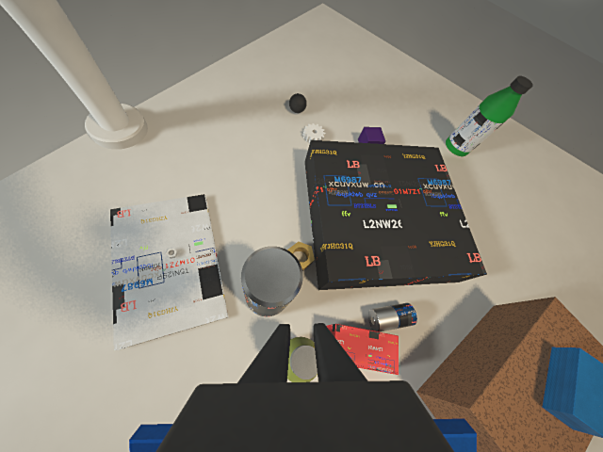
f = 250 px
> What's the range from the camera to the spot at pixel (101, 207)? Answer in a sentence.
The distance between the lens and the spot at pixel (101, 207) is 385mm.
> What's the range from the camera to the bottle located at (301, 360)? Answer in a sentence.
The distance between the lens and the bottle located at (301, 360) is 248mm.
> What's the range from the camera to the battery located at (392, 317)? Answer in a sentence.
The distance between the lens and the battery located at (392, 317) is 356mm.
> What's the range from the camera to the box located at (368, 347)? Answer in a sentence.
The distance between the lens and the box located at (368, 347) is 317mm.
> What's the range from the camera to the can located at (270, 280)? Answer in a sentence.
The distance between the lens and the can located at (270, 280) is 261mm.
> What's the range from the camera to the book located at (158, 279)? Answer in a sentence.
The distance between the lens and the book located at (158, 279) is 347mm.
